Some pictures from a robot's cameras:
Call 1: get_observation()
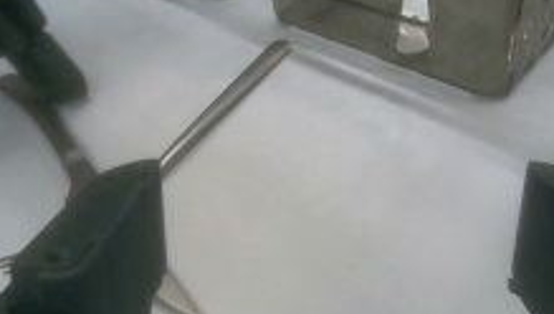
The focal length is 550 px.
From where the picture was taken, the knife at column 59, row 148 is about 29.5 cm away.
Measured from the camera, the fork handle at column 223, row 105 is 28.7 cm away.
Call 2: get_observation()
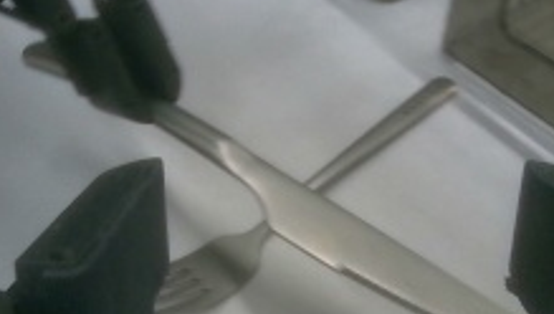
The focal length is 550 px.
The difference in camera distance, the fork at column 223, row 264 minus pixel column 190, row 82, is -7.4 cm.
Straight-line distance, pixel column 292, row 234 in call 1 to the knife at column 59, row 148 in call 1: 14.4 cm.
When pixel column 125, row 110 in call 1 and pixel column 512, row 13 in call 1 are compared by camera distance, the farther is pixel column 125, row 110 in call 1.
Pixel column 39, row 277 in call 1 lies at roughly 6.4 cm from the camera.
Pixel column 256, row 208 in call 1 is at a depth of 24.1 cm.
